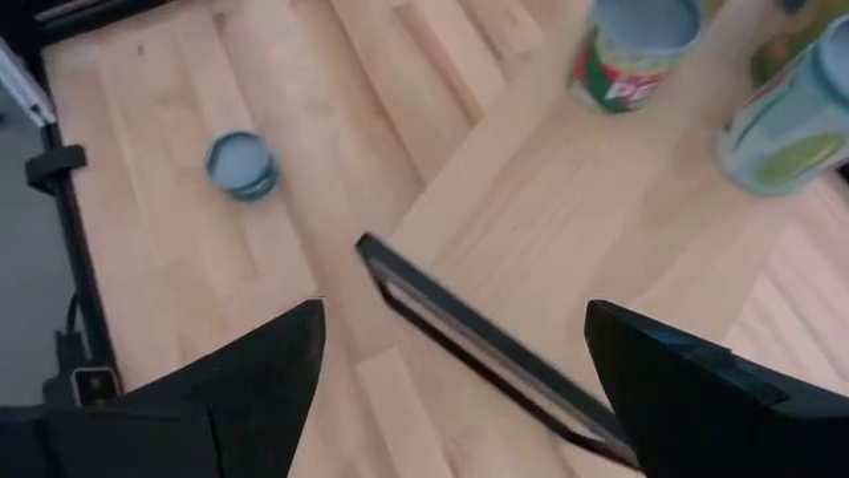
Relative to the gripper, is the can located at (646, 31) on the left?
No
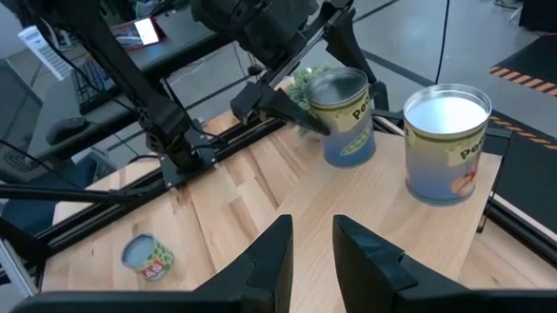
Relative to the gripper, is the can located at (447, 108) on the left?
No
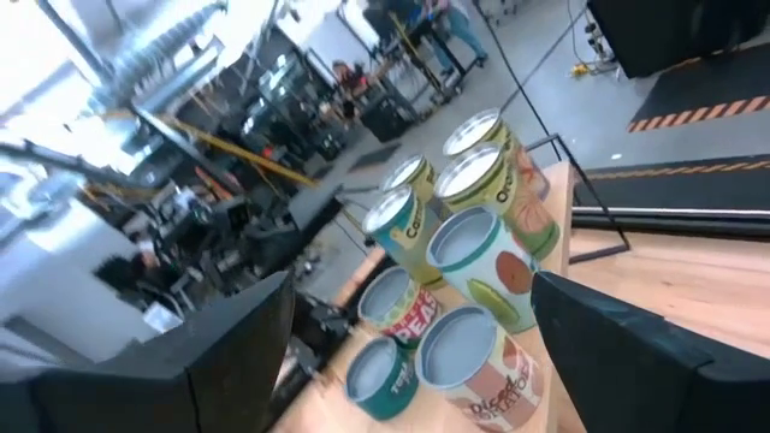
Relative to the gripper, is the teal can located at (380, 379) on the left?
Yes
